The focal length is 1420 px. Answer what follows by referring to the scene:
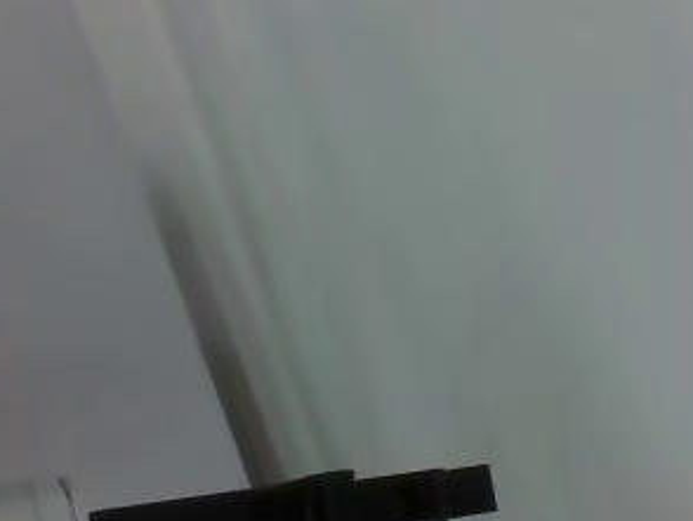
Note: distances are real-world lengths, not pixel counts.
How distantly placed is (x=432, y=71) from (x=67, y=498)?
570 mm

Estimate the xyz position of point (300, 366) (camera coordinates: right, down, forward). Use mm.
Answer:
(-49, 113, 1516)

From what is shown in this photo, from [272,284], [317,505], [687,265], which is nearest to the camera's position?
[317,505]

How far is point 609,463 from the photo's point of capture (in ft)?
2.924

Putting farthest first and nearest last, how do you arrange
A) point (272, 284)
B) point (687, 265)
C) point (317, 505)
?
point (272, 284) > point (687, 265) > point (317, 505)

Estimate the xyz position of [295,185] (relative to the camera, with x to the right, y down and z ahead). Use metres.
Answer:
(-0.047, -0.069, 1.317)

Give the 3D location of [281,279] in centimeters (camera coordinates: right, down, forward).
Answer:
(-6.7, 1.9, 147.0)

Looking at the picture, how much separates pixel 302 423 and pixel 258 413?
0.683 feet

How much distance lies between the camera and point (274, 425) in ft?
5.674

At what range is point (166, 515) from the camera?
45.0 centimetres

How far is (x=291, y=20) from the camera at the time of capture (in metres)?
1.183

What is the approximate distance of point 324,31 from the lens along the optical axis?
111.5 cm

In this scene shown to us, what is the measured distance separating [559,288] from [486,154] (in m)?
0.102

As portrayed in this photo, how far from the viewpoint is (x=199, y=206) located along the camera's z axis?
1.695 meters

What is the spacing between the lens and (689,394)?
2.537 ft

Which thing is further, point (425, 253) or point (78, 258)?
point (78, 258)

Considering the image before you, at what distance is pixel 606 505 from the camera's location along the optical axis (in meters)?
0.914

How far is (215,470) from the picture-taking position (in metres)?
1.671

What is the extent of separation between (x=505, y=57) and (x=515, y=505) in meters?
0.375

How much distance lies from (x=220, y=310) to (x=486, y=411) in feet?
2.548

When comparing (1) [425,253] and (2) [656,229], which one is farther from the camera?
(1) [425,253]

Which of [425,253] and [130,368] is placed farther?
[130,368]

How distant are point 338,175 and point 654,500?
45.0 cm
